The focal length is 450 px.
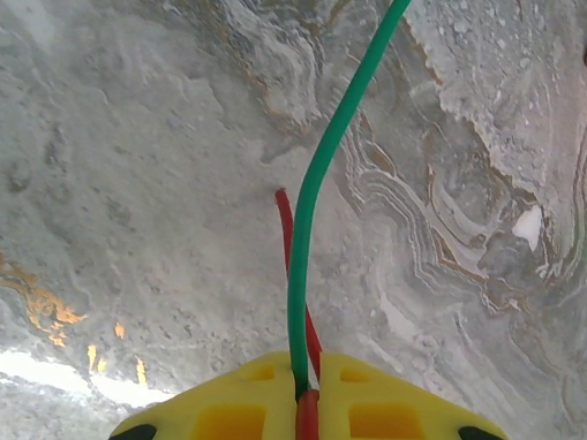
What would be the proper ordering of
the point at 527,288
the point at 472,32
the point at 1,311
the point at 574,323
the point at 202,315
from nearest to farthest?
the point at 1,311 < the point at 202,315 < the point at 472,32 < the point at 527,288 < the point at 574,323

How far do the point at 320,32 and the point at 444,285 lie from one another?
0.110 metres

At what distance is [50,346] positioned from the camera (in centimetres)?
11.7

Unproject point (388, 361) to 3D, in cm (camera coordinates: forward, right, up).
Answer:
(17.7, 3.7, -5.5)

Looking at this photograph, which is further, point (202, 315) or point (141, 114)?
point (202, 315)

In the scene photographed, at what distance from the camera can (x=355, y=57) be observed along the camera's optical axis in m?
0.139

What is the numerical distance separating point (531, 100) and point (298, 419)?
6.70 inches

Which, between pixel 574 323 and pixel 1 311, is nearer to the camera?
pixel 1 311

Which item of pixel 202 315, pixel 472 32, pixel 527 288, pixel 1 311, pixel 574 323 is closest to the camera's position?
pixel 1 311

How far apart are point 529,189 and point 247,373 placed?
165 mm

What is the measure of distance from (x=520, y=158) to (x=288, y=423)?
0.165m

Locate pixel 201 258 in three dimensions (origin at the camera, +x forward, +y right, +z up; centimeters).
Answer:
(13.1, -2.7, -1.1)

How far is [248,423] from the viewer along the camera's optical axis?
0.236 ft

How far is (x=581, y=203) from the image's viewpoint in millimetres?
216

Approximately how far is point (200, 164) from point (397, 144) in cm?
6.9

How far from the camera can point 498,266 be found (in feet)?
0.645

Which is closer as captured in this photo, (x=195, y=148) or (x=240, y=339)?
(x=195, y=148)

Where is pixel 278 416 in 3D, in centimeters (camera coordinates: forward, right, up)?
(6.7, -0.2, -2.9)

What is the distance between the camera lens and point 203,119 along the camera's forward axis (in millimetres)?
122

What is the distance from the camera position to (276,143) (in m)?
0.133

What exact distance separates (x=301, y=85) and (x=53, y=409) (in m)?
0.113

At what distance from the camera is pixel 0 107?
100 mm

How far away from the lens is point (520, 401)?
0.757 feet
